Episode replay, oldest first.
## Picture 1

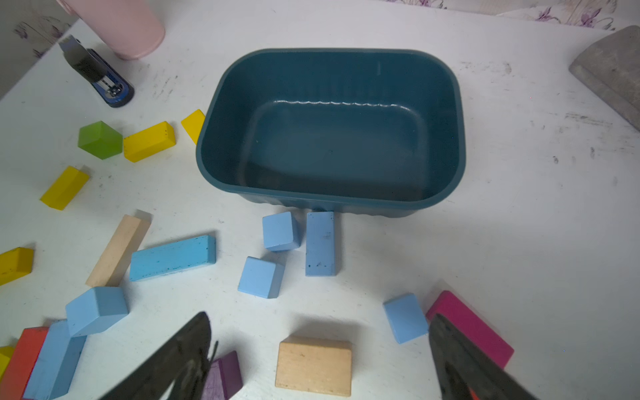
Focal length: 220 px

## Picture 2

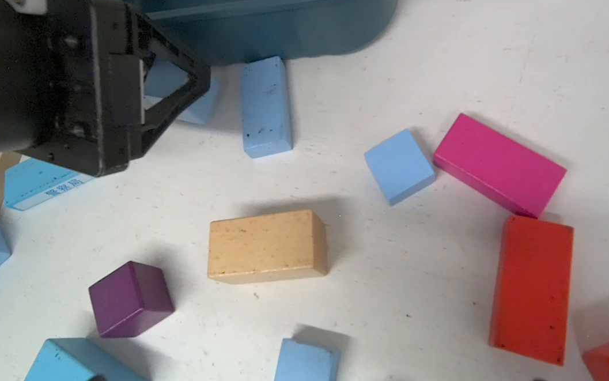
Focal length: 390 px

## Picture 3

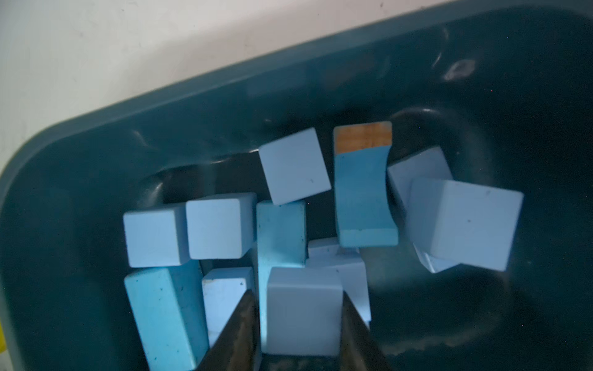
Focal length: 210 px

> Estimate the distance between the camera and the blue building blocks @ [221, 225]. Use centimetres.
11.0 cm.
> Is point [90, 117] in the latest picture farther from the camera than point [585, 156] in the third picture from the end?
No.
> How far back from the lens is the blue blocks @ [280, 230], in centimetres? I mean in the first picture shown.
22.2 cm.
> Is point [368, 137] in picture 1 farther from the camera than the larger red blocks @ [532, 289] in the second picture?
Yes.
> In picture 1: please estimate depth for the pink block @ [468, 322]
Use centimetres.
19.0 cm.
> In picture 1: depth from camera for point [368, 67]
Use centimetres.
26.1 cm.
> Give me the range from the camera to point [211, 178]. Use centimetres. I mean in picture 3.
13.7 cm.
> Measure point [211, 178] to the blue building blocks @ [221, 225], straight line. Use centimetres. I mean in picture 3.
3.9 cm.
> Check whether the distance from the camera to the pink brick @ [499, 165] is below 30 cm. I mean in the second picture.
Yes.
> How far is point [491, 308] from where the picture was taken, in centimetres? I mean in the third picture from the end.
20.4 cm.
